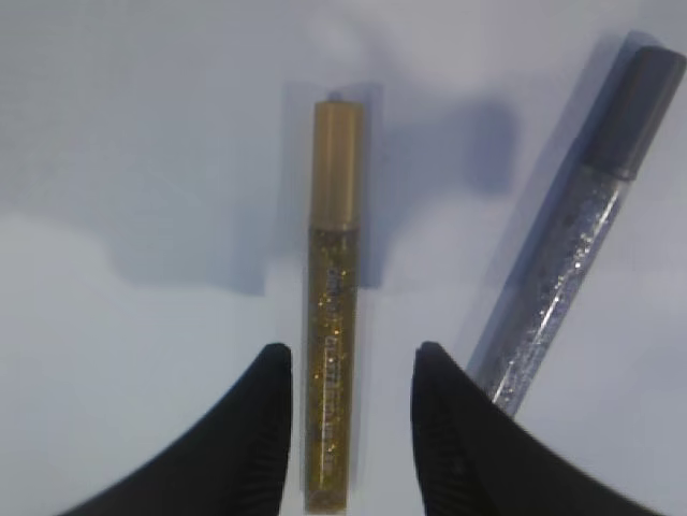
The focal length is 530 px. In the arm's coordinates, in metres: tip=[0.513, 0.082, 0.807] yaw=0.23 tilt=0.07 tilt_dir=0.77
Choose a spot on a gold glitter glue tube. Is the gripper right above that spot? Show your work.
Gold glitter glue tube: at (333, 324)
Where the gripper would land: (347, 322)
Error right in the picture ≈ -0.003 m
Error up in the picture ≈ -0.001 m
Picture right, in the arm's axes = (cos(yaw), sin(yaw)) = (cos(0.23), sin(0.23)) = (0.974, 0.228)
Picture up, in the arm's axes = (-sin(yaw), cos(yaw)) = (-0.228, 0.974)
Move = error right · picture right + error up · picture up = -0.003 · (0.974, 0.228) + (-0.001) · (-0.228, 0.974) = (-0.003, -0.002) m
Goal = tip + move = (0.513, 0.082) + (-0.003, -0.002) = (0.510, 0.080) m
Length of the move = √((-0.003)² + (-0.002)²) = 0.004 m
Lined up (within 0.02 m)? 0.004 < 0.02, so yes
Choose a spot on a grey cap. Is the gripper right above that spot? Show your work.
Grey cap: at (636, 113)
Where the gripper would land: (347, 322)
Error right in the picture ≈ 0.074 m
Error up in the picture ≈ 0.056 m
Picture right, in the arm's axes = (cos(yaw), sin(yaw)) = (cos(0.23), sin(0.23)) = (0.974, 0.228)
Picture up, in the arm's axes = (-sin(yaw), cos(yaw)) = (-0.228, 0.974)
Move = error right · picture right + error up · picture up = 0.074 · (0.974, 0.228) + 0.056 · (-0.228, 0.974) = (0.059, 0.071) m
Goal = tip + move = (0.513, 0.082) + (0.059, 0.071) = (0.572, 0.153) m
Length of the move = √(0.059² + 0.071²) = 0.092 m
Lined up (within 0.02 m)? 0.092 ≥ 0.02, so no
